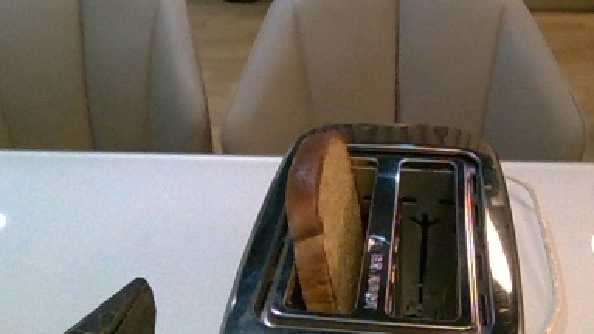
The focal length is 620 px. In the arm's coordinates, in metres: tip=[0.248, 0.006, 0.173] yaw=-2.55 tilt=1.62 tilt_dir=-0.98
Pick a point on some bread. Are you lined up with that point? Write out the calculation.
Bread: at (328, 222)
Spot straight below the gripper: below the image
Gap right in the image ≈ -0.028 m
Gap up in the image ≈ 0.211 m
Image right, in the arm's axes = (cos(yaw), sin(yaw)) = (cos(-2.55), sin(-2.55)) = (-0.830, -0.558)
Image up, in the arm's axes = (-sin(yaw), cos(yaw)) = (0.558, -0.830)
Move = gap right * image right + gap up * image up = -0.028 * (-0.830, -0.558) + 0.211 * (0.558, -0.830) = (0.141, -0.160) m
New position = tip + move = (0.248, 0.006) + (0.141, -0.160) = (0.389, -0.154) m
Distance to move = sqrt(0.141^2 + (-0.160)^2) = 0.213 m
Lined up (within 0.02 m)? 0.213 >= 0.02, so no
